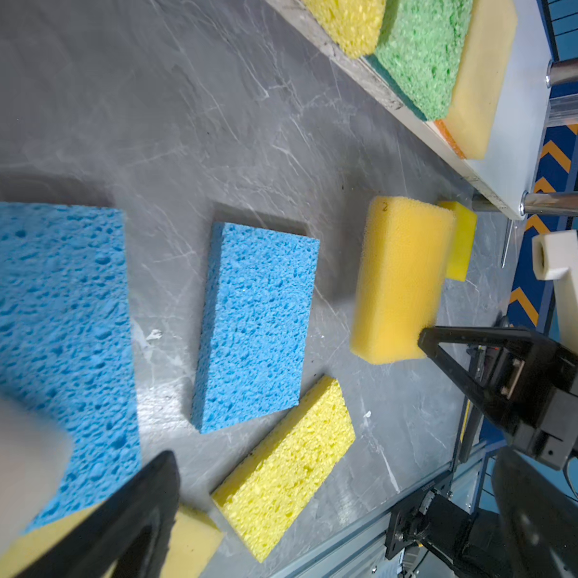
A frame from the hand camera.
Because of the small yellow sponge near <466, 217>, which side of the frame is the safe lane, left or right?
=> Left
If I poke the left side of the blue sponge near <263, 263>, as seen in the image, does it move closer to the small yellow sponge near <466, 217>?
=> Yes
Would the blue sponge near <263, 263> need a longer hook than the small yellow sponge near <466, 217> to pull it in to the camera?
=> No
